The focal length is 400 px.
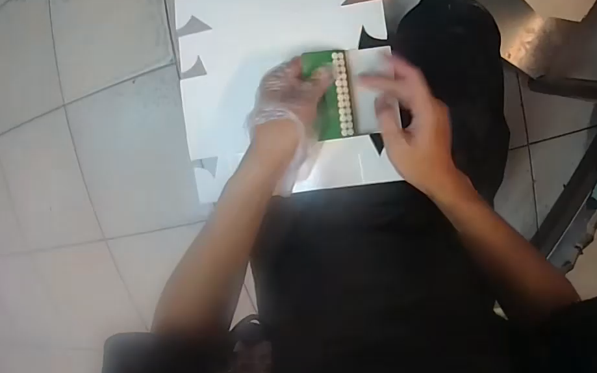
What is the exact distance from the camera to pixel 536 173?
2.839 ft

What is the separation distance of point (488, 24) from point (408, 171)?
324 mm

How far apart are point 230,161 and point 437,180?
0.859ft

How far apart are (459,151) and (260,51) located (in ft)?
0.991

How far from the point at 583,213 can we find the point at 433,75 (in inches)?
20.53

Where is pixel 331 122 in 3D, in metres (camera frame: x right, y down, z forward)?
(0.038, -0.075, 0.467)

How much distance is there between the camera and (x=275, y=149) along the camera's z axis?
16.41 inches

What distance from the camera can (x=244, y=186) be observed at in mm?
415

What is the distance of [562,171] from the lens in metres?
0.844

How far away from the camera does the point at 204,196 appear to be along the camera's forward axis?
1.746ft

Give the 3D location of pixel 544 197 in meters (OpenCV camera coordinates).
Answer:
(0.612, 0.042, 0.870)

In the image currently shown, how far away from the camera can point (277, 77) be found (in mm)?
431

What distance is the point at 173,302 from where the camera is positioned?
0.415 metres

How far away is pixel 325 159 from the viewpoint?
1.611ft

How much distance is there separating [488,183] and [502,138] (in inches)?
2.82

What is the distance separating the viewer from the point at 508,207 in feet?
2.964

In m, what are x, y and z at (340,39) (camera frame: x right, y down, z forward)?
(0.048, -0.180, 0.466)
